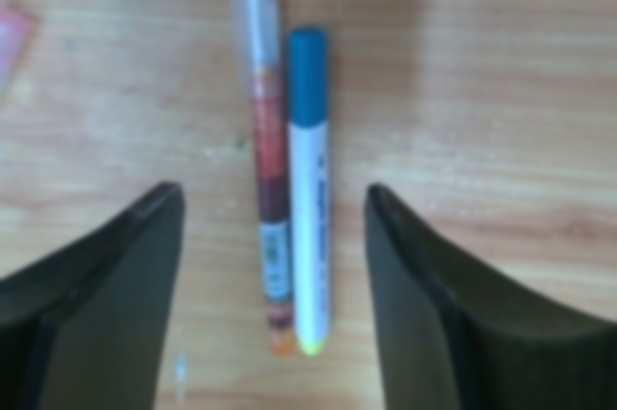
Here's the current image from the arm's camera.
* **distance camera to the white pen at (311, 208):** 20.5cm.
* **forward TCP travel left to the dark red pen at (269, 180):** 3.6cm.
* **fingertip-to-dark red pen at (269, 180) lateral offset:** Left by 0.4cm.
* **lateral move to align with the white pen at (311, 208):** Right by 1.0cm.
